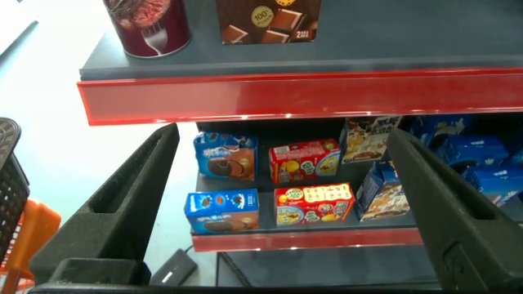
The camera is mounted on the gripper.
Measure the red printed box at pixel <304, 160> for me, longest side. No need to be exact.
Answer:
approximately 15 cm
